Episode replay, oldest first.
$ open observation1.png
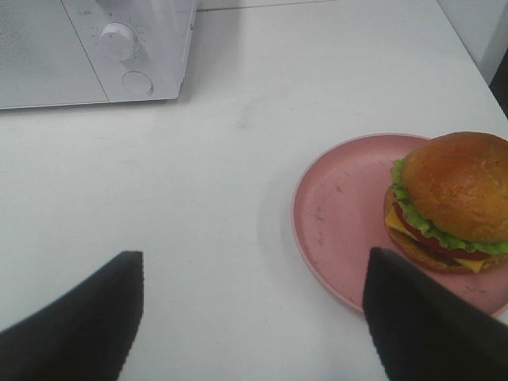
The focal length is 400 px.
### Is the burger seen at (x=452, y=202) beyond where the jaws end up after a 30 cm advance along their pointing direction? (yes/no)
No

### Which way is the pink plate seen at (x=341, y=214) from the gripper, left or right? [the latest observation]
Right

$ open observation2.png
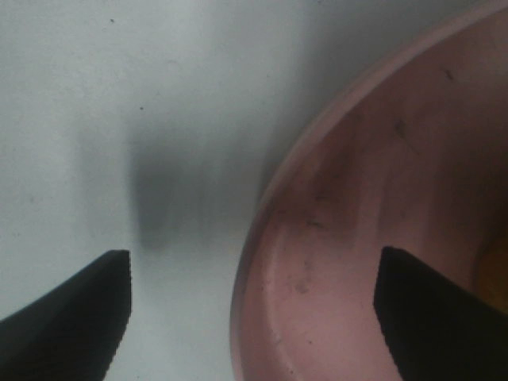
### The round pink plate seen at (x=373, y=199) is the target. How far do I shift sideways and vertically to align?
3.5 cm right and 2.4 cm up

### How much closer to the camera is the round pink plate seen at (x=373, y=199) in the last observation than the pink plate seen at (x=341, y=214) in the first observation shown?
28.1 cm

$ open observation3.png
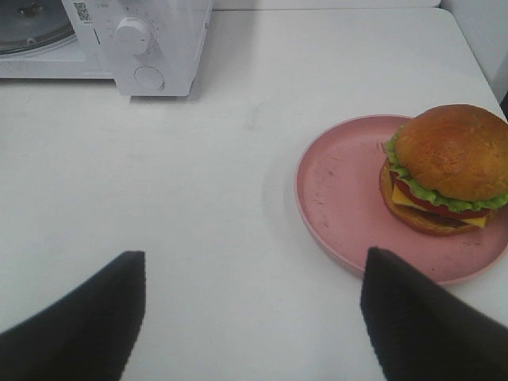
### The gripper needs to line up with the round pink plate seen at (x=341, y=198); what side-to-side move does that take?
9.8 cm right

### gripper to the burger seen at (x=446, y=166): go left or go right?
Right

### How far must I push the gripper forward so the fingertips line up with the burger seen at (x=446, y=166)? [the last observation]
Around 20.4 cm

